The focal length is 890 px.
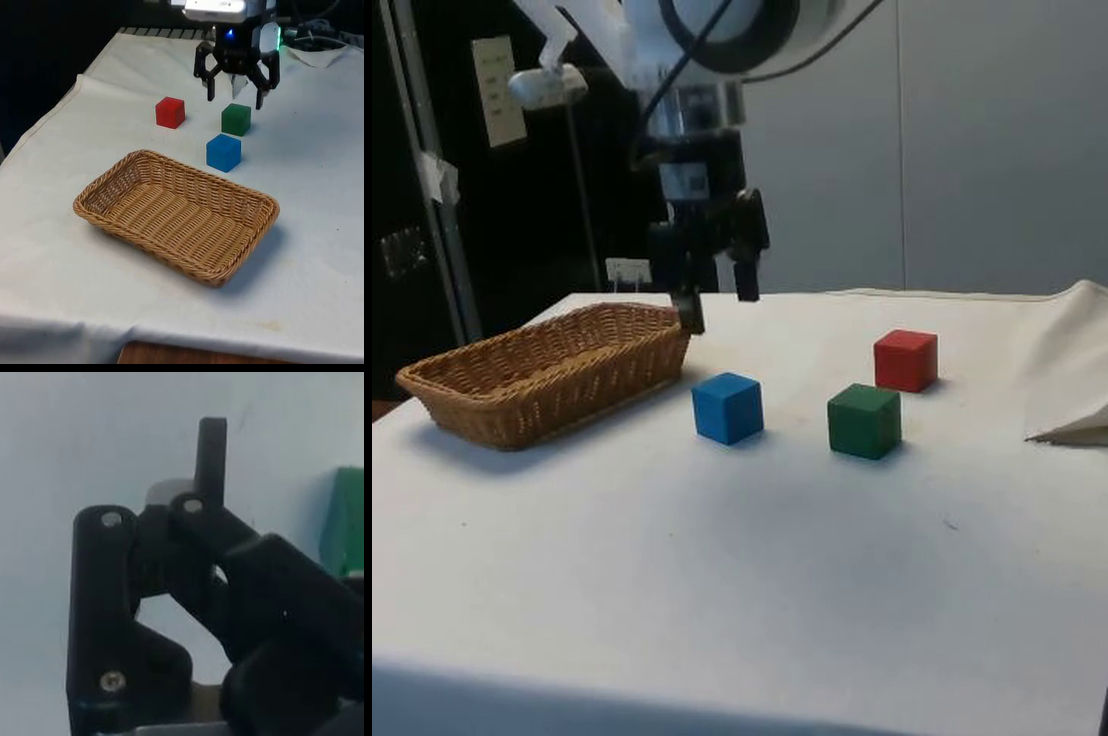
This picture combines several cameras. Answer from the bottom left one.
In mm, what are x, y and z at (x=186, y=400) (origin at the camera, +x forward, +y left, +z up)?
(382, -2, 66)

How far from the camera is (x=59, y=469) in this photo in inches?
16.16

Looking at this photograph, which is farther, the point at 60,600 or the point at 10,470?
the point at 60,600

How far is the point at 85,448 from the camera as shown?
40.2 centimetres

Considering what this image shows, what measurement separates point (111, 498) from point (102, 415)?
4.6 centimetres

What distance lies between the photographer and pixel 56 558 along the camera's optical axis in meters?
0.45

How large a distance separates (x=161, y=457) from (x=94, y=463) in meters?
0.03

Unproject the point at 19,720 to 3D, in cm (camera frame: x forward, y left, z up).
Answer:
(53.9, 9.6, -9.9)

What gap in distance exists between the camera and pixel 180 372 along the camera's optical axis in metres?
0.37

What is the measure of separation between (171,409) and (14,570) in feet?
0.42

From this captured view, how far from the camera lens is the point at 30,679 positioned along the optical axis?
51.3 cm

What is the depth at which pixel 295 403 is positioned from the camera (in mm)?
379

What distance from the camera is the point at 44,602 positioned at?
470 millimetres

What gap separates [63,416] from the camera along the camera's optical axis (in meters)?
0.39

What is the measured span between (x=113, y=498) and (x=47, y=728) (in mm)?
186

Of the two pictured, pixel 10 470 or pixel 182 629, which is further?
pixel 182 629

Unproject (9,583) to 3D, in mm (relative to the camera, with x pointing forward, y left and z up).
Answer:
(462, 87, -15)

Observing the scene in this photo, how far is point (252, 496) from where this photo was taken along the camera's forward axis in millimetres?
414

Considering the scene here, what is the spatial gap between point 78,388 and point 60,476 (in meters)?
0.05

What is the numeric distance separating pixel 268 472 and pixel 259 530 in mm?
35

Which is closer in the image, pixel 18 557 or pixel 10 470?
pixel 10 470
